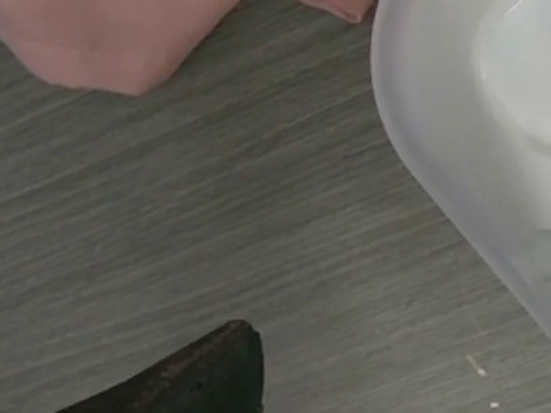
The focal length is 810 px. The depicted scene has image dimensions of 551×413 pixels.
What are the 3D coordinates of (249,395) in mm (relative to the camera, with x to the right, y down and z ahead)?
(-4, 34, 148)

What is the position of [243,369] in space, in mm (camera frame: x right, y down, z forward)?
(-5, 28, 143)

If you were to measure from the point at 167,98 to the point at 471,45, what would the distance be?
196mm

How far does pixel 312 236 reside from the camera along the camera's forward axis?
1.023 ft

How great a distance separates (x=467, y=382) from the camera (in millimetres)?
305

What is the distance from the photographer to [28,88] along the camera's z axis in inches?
13.12

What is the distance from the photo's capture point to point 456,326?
0.991 feet

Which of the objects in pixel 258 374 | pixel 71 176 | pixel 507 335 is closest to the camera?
pixel 258 374

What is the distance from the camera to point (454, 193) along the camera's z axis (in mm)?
147

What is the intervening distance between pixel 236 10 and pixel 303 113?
0.141 ft

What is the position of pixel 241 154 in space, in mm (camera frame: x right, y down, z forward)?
(-11, -19, 314)

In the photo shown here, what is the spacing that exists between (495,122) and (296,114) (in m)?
0.173

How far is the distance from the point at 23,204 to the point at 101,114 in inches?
1.91

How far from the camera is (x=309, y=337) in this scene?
320mm

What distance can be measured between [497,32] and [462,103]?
1.4 cm

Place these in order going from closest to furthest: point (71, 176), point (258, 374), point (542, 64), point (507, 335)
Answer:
point (542, 64), point (258, 374), point (507, 335), point (71, 176)

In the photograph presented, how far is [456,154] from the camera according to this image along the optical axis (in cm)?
14.4

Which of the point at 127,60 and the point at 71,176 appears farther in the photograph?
the point at 71,176

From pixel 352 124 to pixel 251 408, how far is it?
0.559 ft

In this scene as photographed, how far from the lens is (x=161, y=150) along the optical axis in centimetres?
32.3

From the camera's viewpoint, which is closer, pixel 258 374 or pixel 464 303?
pixel 258 374

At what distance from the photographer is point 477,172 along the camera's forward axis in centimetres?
14.3
